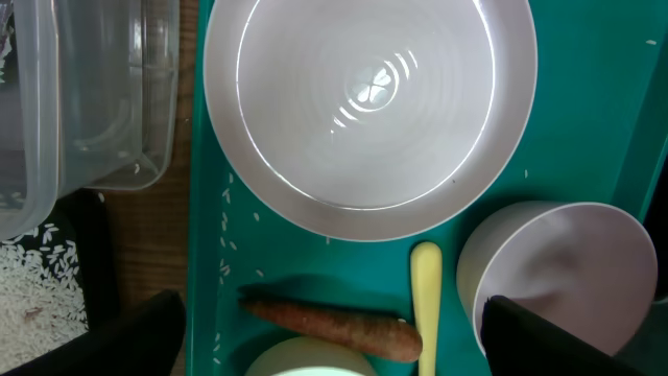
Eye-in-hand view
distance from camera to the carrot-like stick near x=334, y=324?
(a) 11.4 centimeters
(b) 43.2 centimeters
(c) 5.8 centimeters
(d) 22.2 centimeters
(d) 22.2 centimeters
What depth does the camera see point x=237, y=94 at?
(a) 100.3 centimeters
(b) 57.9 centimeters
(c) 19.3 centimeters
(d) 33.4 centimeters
(c) 19.3 centimeters
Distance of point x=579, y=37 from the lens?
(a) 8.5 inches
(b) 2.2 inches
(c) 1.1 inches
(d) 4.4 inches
(a) 8.5 inches
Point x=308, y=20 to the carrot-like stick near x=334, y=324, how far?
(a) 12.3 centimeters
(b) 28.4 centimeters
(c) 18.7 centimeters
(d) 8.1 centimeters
(c) 18.7 centimeters
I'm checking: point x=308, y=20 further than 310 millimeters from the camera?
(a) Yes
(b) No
(b) No
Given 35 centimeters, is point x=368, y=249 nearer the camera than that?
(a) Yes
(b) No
(a) Yes
